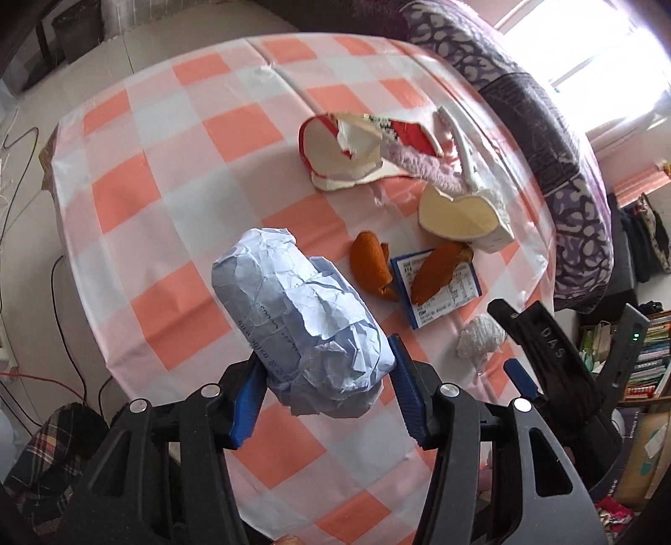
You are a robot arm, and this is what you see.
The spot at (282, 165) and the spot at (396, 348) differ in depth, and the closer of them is the spot at (396, 348).
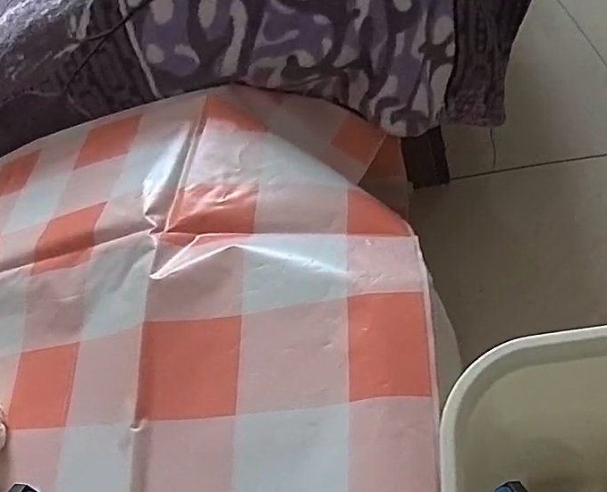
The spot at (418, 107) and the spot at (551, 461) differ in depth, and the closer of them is the spot at (551, 461).
